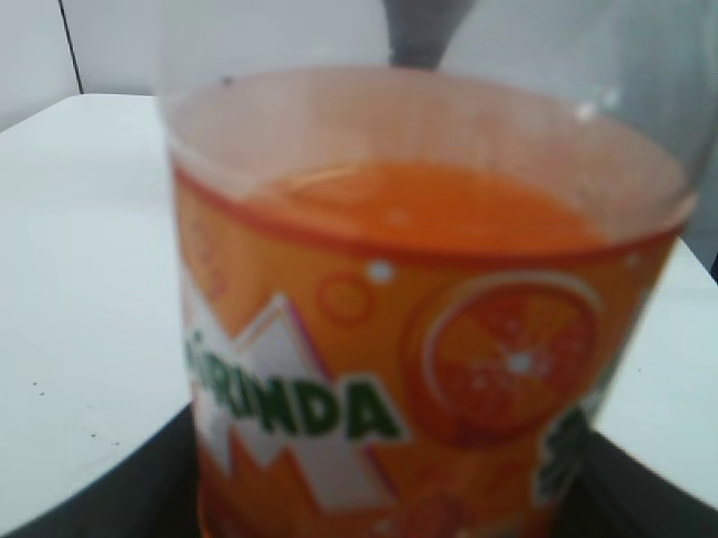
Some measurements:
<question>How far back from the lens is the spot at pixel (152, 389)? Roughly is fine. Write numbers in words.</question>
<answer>Ten inches</answer>
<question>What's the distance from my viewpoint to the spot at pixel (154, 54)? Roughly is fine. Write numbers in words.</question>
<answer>Twenty-four inches</answer>
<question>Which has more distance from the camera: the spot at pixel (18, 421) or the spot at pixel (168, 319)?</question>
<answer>The spot at pixel (168, 319)</answer>
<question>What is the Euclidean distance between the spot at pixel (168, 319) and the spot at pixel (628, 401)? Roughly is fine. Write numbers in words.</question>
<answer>Nine inches</answer>
